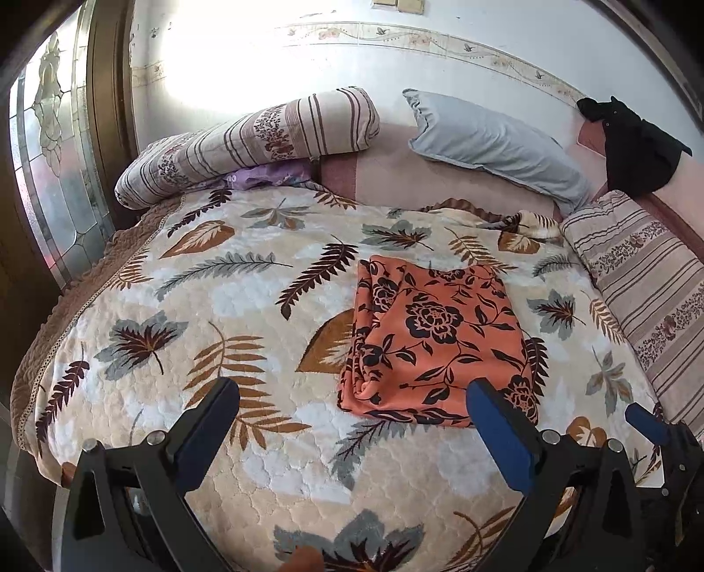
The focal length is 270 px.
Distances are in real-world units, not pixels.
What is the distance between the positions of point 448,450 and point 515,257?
0.506m

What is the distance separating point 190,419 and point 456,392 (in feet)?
0.815

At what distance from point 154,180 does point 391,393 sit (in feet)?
2.428

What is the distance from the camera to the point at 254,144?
19.51 inches

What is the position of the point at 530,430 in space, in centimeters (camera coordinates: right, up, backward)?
(5.8, -4.1, -6.7)

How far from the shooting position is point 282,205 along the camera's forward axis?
61.4 cm

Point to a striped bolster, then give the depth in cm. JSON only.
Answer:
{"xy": [250, 141], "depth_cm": 48.5}

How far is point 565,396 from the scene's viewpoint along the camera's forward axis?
29.4cm

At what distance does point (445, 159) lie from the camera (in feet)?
1.836

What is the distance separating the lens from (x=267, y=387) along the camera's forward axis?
0.293m

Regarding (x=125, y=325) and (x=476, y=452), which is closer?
(x=476, y=452)

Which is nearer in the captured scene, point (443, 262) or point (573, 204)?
point (443, 262)

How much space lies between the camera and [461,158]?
55.7 centimetres

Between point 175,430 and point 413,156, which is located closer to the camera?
point 175,430

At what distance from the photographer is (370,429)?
0.266m

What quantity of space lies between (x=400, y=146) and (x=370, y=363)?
1.969 feet

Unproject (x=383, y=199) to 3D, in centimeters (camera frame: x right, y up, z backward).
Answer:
(8.7, 27.3, -67.6)

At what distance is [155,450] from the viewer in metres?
0.056

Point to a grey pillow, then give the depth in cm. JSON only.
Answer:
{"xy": [492, 149], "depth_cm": 52.2}
